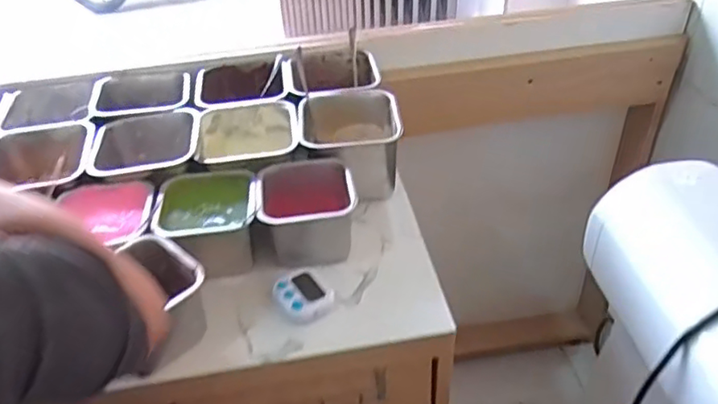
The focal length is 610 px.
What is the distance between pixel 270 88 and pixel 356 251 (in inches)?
13.52

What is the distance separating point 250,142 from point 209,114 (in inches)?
2.80

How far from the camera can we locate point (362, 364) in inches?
27.89

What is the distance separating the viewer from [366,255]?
789 millimetres

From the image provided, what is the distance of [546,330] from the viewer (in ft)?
5.31

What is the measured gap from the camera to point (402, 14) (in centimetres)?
196.2

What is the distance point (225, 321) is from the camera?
70.9 centimetres

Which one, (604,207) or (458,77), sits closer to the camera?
(604,207)

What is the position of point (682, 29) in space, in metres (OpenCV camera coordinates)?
(0.572, -0.306, 1.079)

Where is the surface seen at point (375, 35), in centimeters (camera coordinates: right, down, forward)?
(2.8, -27.7, 101.7)

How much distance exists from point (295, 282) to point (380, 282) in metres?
0.10

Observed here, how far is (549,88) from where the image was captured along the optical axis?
109.0 cm

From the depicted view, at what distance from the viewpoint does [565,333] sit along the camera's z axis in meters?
1.66

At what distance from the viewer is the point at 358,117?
92.1 centimetres

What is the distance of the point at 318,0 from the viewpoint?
1.86 m

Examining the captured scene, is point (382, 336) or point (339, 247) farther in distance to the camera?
point (339, 247)

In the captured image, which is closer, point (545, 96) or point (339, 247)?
point (339, 247)

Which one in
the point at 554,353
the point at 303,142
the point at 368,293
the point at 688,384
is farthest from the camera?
the point at 554,353

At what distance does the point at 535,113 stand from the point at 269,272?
63.0cm

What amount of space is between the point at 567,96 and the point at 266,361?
75.7 centimetres

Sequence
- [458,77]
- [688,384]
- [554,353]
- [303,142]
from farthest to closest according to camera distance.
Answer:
[554,353], [458,77], [303,142], [688,384]

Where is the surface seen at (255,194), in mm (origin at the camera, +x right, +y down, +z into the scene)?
(-128, -9, 753)

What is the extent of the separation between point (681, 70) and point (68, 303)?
1.13 meters
